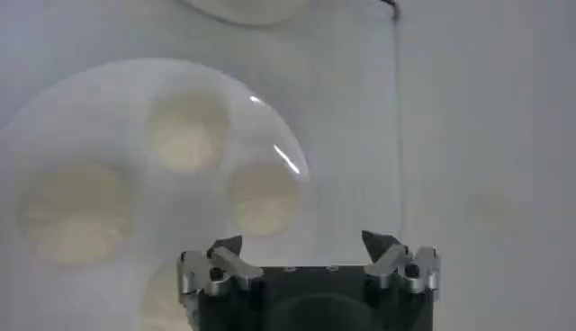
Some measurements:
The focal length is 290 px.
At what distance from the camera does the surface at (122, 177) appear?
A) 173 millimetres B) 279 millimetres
B
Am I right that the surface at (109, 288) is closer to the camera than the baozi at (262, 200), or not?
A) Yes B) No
A
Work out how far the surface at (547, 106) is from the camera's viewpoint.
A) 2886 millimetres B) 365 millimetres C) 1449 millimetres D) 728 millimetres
B
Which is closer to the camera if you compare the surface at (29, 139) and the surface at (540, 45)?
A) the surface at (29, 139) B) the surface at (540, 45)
A
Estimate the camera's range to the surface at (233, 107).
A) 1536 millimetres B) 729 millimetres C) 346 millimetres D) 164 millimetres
C
